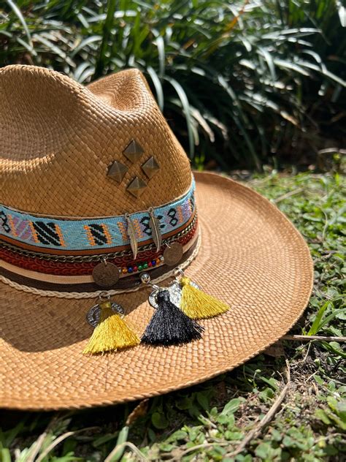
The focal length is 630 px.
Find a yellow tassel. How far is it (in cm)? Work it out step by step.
Position in the image: (110, 333)
Edge pixels: (94, 354), (121, 318)
Apparent size = sqrt((121 - 94)^2 + (354 - 318)^2) = 45 px
Actual size: about 2.3 cm
Distance = focal length * actual size / apparent size = 630 * 2.3 / 45 = 32.2 cm
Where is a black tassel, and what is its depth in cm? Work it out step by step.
Position in the image: (170, 324)
Edge pixels: (152, 316), (201, 338)
Apparent size = sqrt((201 - 152)^2 + (338 - 316)^2) = 54 px
Actual size: about 2.7 cm
Distance = focal length * actual size / apparent size = 630 * 2.7 / 54 = 31.5 cm
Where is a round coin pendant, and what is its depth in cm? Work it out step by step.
Position in the image: (106, 274)
Edge pixels: (93, 275), (119, 274)
Apparent size = sqrt((119 - 93)^2 + (275 - 274)^2) = 26 px
Actual size: about 1.4 cm
Distance = focal length * actual size / apparent size = 630 * 1.4 / 26 = 33.9 cm
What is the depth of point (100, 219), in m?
0.330
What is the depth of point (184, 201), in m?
0.359
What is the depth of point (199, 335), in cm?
32.9
